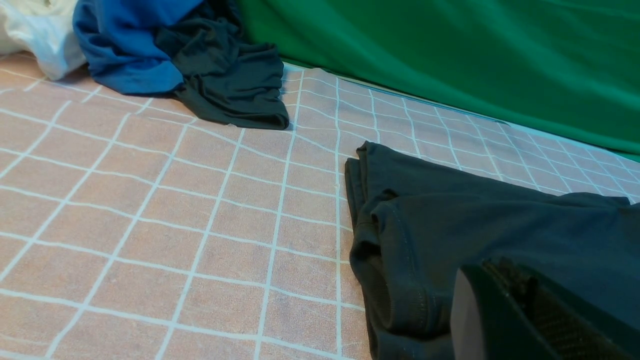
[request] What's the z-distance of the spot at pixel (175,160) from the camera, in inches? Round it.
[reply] 15 in.
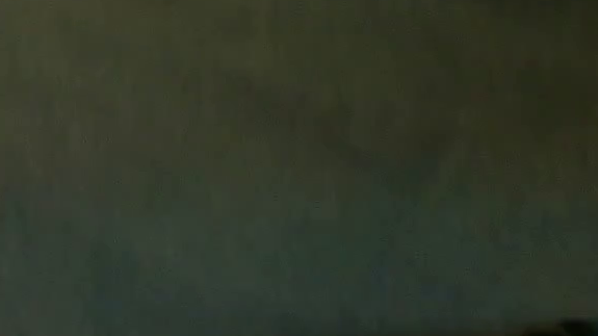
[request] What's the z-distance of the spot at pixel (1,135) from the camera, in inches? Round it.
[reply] 6 in.
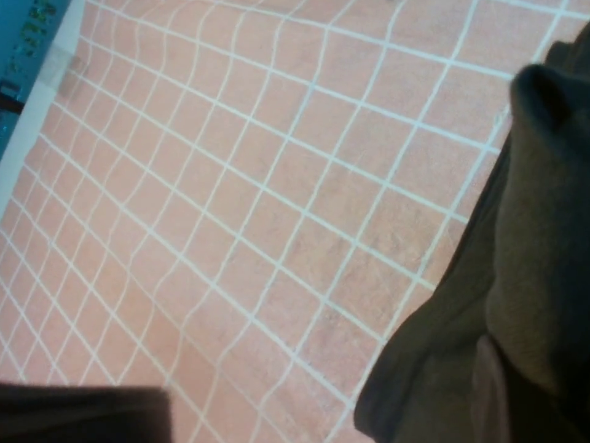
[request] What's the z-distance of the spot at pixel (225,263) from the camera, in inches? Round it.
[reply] 17 in.
